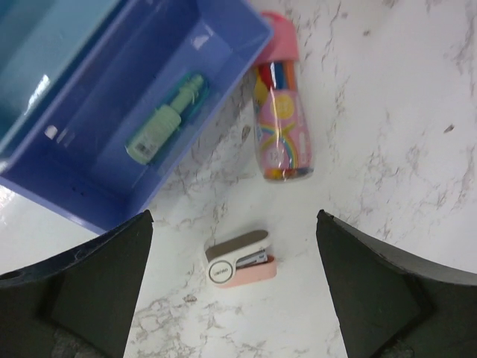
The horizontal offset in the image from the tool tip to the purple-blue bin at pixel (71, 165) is 12.9cm to the left.
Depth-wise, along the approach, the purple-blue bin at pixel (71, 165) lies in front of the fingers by 7.8cm.
